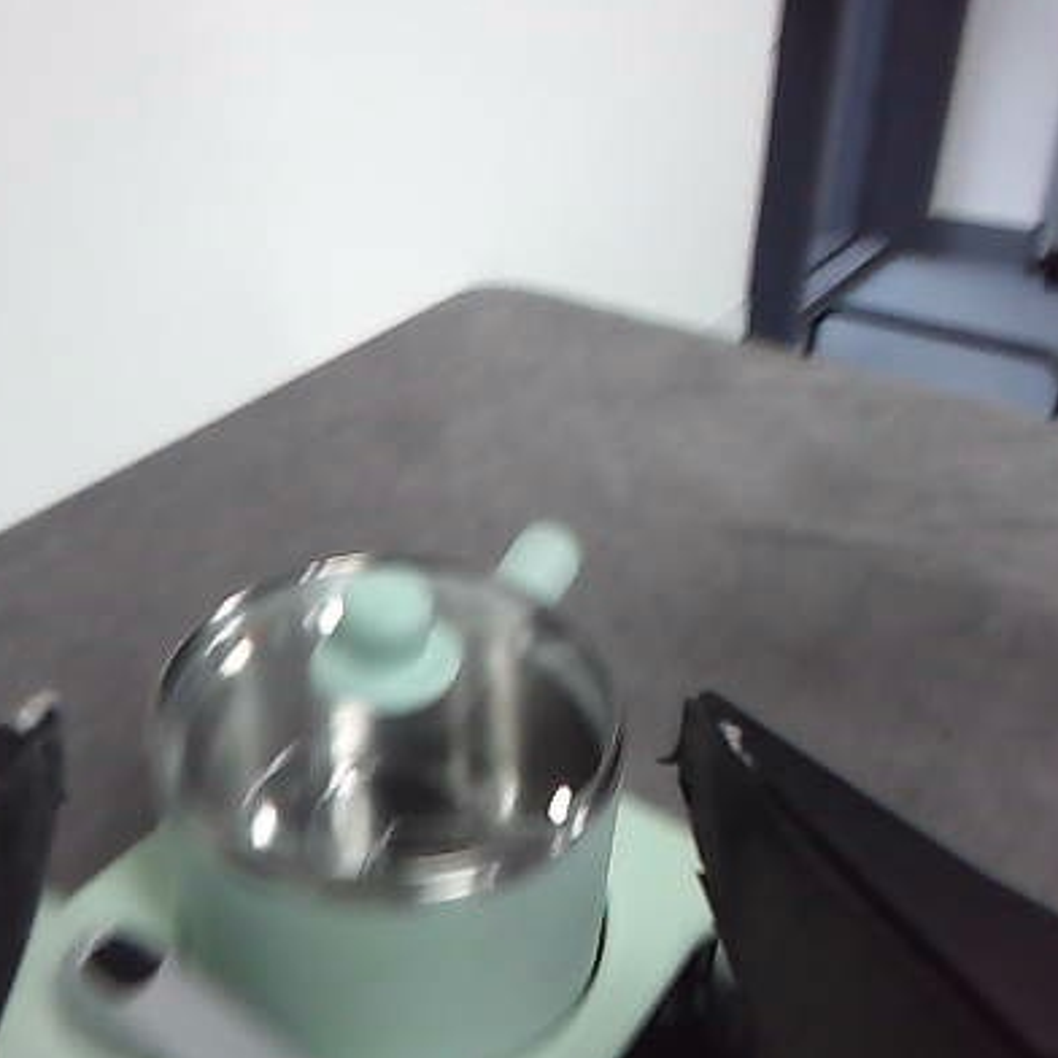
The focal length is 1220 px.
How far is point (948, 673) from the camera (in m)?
0.639
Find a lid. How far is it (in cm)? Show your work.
Pixel: (416, 700)
Opposite edges: (159, 766), (611, 692)
Size in pixels = √((611 − 159)² + (766 − 692)²) = 458 px
Physical size ≈ 15.4 cm
Distance from the camera = focal length × physical size ÷ size in pixels = 1220 × 15.4 ÷ 458 = 41.0 cm
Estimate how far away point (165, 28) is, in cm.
78.0
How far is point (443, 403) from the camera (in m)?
0.923
